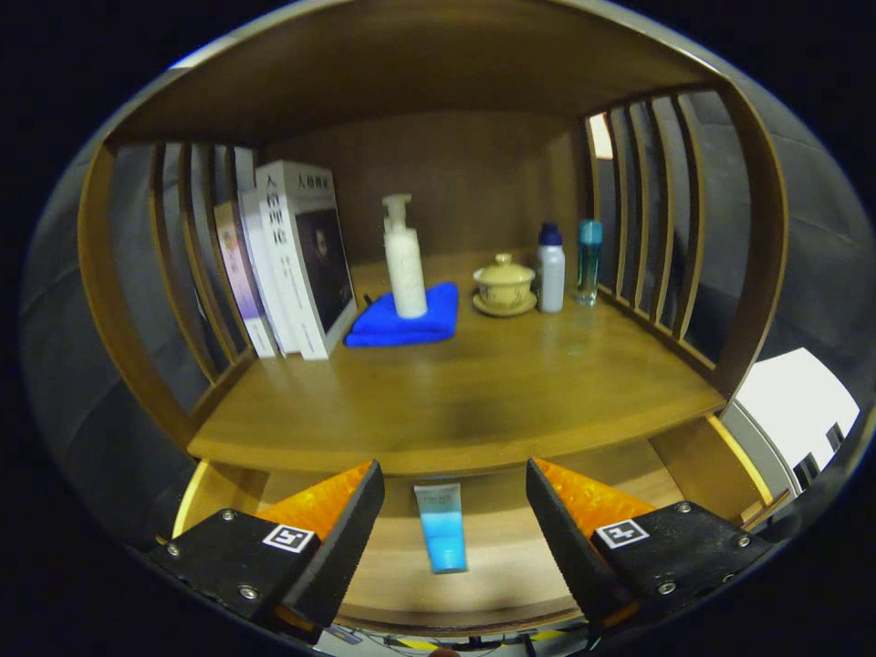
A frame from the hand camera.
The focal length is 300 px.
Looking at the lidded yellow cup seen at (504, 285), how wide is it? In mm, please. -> 74 millimeters
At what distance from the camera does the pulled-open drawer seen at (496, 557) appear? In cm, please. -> 20.1 centimeters
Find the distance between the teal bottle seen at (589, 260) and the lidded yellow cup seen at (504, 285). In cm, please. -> 14.7 centimeters
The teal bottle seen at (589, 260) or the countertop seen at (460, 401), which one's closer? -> the countertop
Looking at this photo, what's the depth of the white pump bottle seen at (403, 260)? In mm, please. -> 360 millimeters
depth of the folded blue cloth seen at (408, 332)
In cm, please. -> 36.1 centimeters
